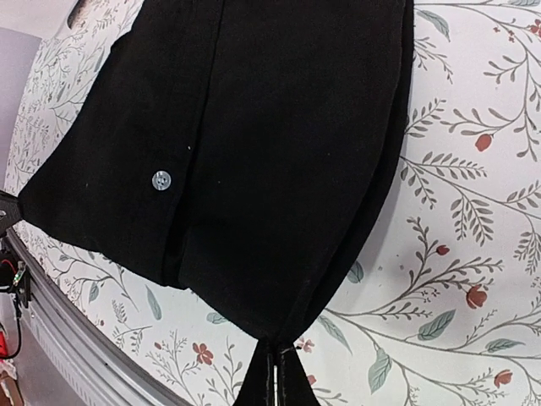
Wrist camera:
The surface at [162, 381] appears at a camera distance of 8.0 inches.
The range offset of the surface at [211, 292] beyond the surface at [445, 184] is 1.5 inches.
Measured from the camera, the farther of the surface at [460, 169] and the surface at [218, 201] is the surface at [218, 201].
